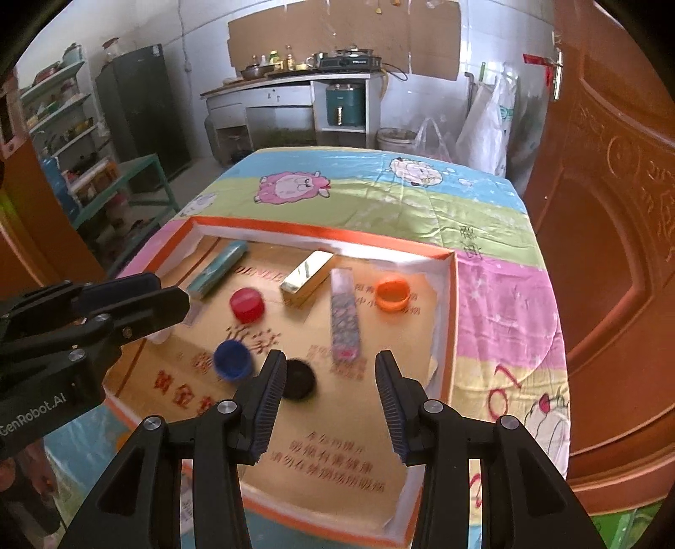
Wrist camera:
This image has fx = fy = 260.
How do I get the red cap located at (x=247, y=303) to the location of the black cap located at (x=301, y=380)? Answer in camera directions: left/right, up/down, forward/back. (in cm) Right 4.9 cm, then down 4.8 cm, then back 4.2 cm
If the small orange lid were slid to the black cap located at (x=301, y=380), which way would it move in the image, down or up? Down
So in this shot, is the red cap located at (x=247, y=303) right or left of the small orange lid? Left
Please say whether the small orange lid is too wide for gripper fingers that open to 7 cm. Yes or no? No
